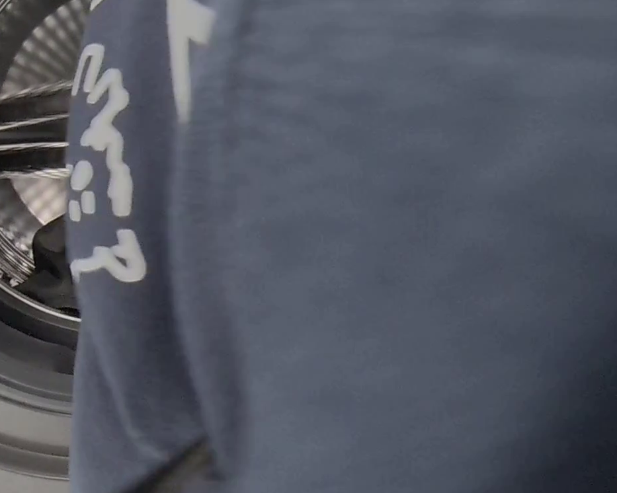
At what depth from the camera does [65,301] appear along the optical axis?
0.792 ft

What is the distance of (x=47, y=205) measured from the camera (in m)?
0.383

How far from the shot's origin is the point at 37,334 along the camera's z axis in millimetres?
198

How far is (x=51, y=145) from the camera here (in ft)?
1.153

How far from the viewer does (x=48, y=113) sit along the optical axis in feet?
1.109

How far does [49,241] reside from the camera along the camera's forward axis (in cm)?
27.4

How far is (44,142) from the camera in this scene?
0.348m

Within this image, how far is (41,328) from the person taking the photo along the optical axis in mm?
204
